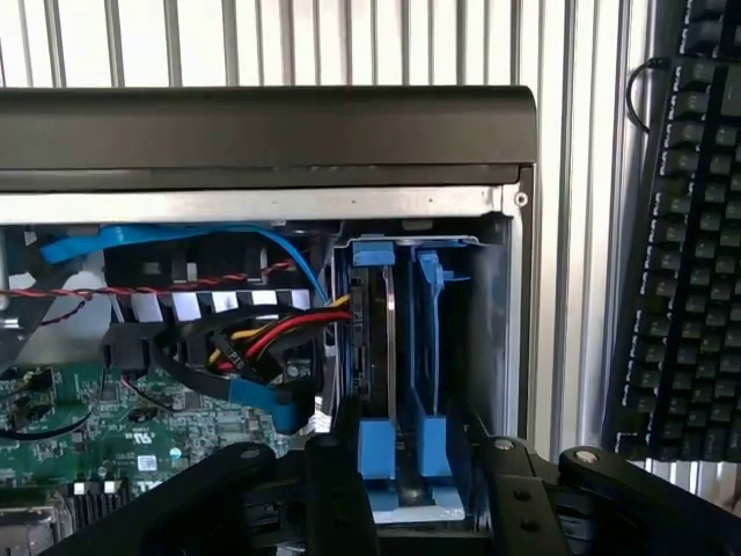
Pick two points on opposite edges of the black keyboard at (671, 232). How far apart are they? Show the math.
Actual size ≈ 29.4 cm
Edges: (671, 55), (671, 460)
Size in the image = 460 − 55 = 405 px
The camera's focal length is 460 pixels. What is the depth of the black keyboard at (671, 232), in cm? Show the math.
Depth = focal length × actual size / size in the image = 460 × 29.4 / 405 = 33.4 cm
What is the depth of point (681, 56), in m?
0.309
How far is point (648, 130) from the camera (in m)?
0.338
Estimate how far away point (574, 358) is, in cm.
36.3
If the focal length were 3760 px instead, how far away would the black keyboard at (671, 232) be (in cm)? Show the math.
Depth = focal length × actual size / size in the image = 3760 × 29.4 / 405 = 272.9 cm
